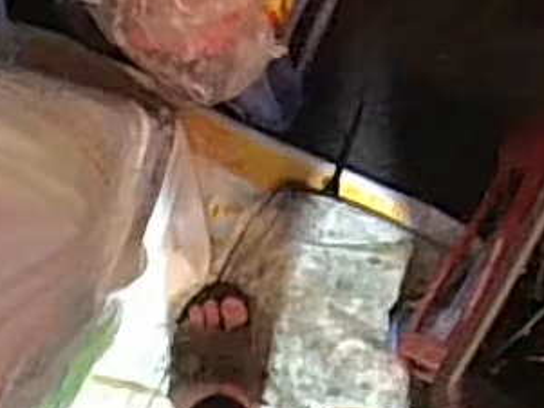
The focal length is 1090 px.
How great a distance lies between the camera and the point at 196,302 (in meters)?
1.220

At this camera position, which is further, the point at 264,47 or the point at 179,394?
the point at 179,394

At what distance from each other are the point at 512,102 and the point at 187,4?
56.4 cm

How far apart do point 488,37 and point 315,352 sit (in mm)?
390

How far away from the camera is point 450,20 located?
3.977ft

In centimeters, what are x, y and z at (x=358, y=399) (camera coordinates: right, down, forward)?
(9.4, 21.6, 121.7)

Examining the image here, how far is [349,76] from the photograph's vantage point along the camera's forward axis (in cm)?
123.9

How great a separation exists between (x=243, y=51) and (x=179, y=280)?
1.605 feet

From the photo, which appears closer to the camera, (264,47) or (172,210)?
(264,47)

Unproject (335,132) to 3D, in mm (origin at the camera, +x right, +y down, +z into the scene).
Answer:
(70, -80, 1252)

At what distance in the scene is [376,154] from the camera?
1255 millimetres

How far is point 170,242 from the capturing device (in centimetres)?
121.2

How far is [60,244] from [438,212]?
0.848 metres

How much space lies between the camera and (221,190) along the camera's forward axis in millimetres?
1220

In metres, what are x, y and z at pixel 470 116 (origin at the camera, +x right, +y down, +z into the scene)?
(0.216, -0.096, 1.230)

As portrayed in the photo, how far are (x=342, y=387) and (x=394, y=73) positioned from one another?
0.354 meters

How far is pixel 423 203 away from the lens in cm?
122.9

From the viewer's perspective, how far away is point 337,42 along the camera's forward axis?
1.235 m

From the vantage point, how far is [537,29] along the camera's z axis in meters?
1.187

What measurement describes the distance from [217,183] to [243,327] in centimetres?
16.4
